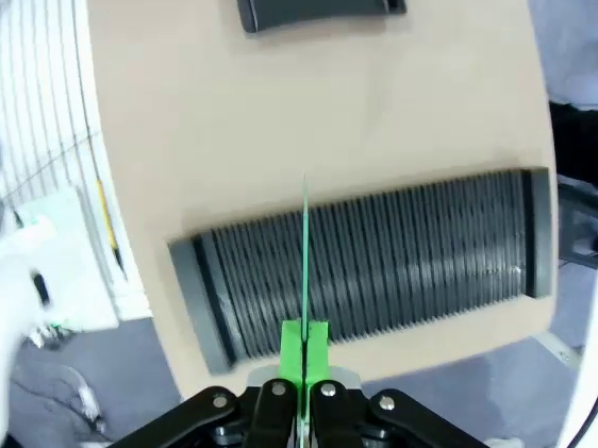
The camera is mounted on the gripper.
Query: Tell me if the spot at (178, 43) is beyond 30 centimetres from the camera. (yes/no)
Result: yes
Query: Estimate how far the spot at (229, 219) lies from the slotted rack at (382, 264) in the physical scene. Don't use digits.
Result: twenty centimetres
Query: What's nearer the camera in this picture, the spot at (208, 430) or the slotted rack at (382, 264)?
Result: the spot at (208, 430)
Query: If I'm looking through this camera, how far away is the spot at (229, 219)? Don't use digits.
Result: forty-six centimetres
